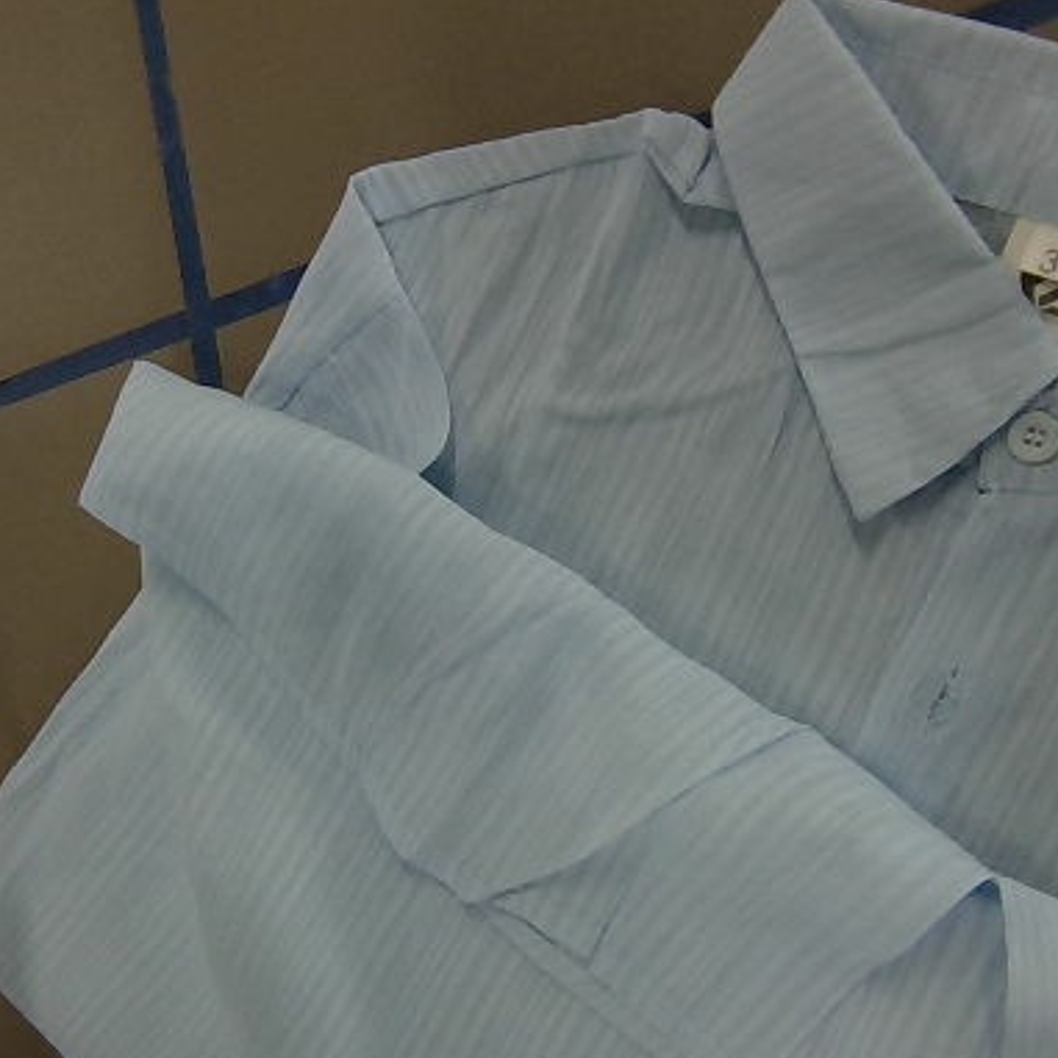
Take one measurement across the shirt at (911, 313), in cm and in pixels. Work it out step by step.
Real span ≈ 17.8 cm
Edge pixels: (802, 718), (989, 29)
Span in the image = √((989 - 802)² + (718 - 29)²) = 714 px
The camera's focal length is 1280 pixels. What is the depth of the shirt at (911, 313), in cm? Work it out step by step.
Depth = focal length × real span / span in the image = 1280 × 17.8 / 714 = 31.9 cm
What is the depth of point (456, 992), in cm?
35.4
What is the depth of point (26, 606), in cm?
45.3
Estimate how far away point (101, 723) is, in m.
0.432
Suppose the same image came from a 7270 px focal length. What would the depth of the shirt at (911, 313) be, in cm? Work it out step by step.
Depth = focal length × real span / span in the image = 7270 × 17.8 / 714 = 181.2 cm
